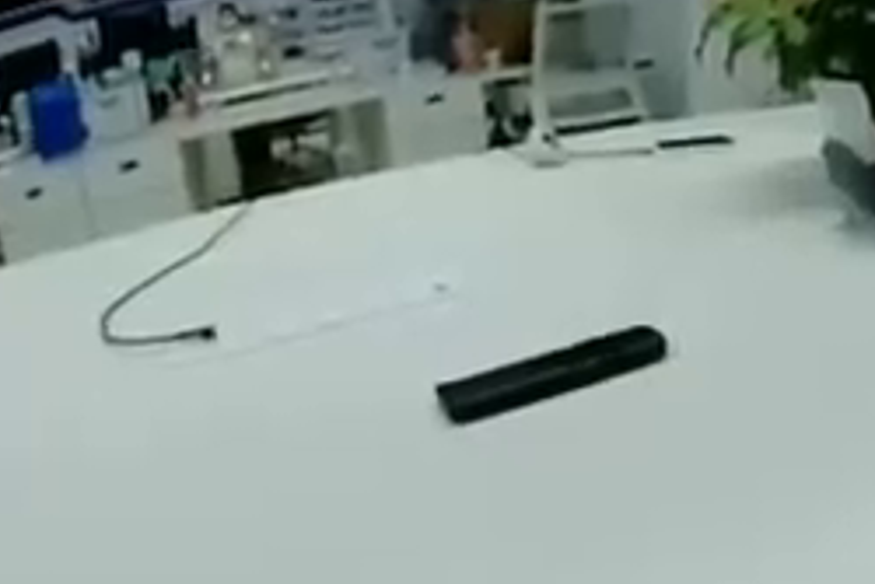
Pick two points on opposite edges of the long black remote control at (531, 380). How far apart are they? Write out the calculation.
Actual span ≈ 14.9 cm
Endpoints: (441, 407), (662, 341)
Apparent span = sqrt((662 - 441)^2 + (407 - 341)^2) = 231 px
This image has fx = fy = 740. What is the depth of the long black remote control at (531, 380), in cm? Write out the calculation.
Depth = focal length * actual span / apparent span = 740 * 14.9 / 231 = 47.7 cm
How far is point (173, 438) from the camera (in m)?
0.435
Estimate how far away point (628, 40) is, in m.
3.192
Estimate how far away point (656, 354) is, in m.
0.472
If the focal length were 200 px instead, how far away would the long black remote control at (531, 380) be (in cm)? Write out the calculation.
Depth = focal length * actual span / apparent span = 200 * 14.9 / 231 = 12.9 cm
